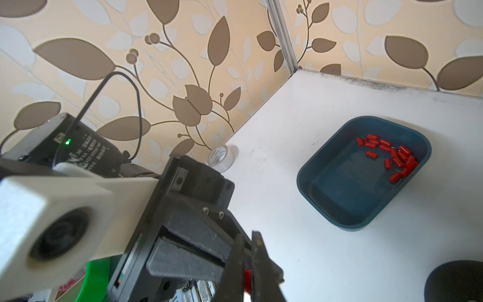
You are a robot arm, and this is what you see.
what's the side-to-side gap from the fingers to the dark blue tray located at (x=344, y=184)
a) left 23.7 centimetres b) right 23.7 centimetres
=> b) right 23.7 centimetres
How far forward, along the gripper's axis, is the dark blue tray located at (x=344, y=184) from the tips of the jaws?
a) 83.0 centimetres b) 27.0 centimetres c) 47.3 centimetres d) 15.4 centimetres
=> b) 27.0 centimetres
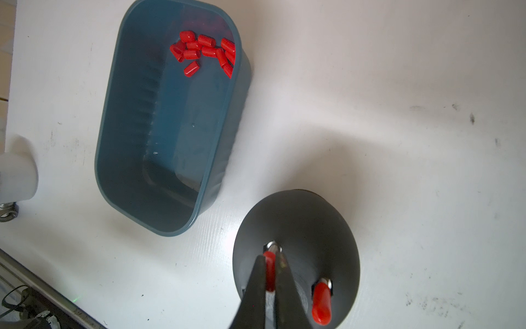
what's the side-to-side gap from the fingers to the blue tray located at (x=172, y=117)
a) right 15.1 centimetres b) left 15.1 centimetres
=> b) left 15.1 centimetres
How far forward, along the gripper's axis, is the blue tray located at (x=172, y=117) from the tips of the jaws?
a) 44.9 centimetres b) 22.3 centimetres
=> b) 22.3 centimetres
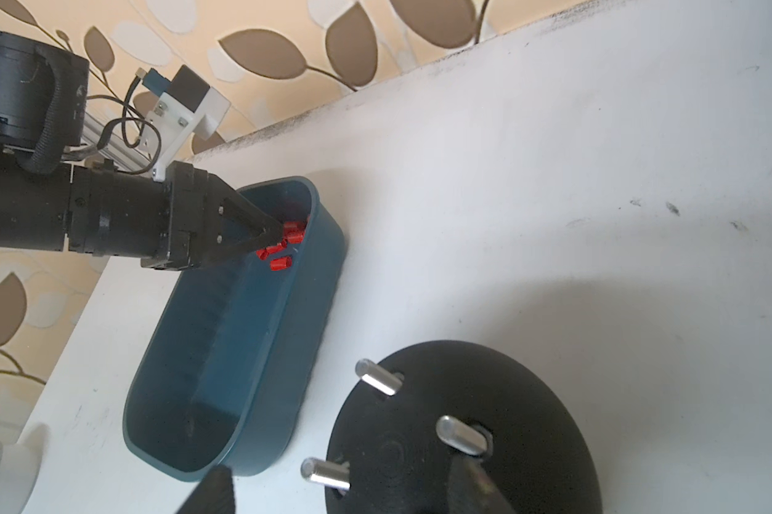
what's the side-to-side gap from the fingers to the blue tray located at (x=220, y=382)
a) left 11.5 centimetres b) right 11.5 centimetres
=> a) left 11.5 centimetres
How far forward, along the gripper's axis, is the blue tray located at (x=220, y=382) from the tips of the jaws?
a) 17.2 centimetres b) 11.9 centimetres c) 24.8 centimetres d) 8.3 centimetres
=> c) 24.8 centimetres
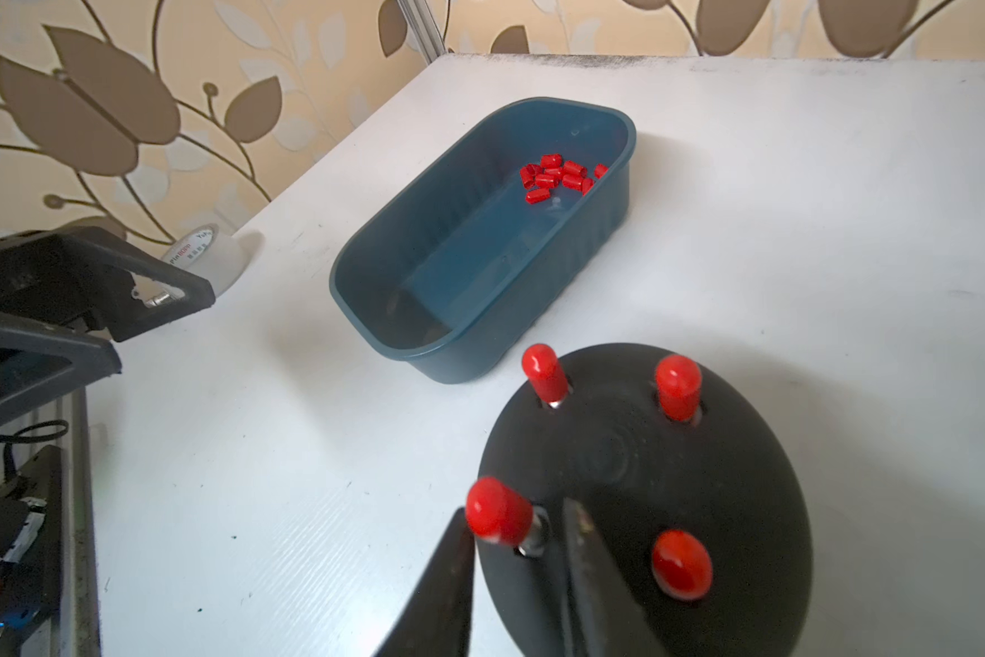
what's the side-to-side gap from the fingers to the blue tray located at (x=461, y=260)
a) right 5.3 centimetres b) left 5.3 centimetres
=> b) left 5.3 centimetres
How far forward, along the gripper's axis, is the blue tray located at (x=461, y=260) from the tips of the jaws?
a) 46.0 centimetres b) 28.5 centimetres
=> b) 28.5 centimetres
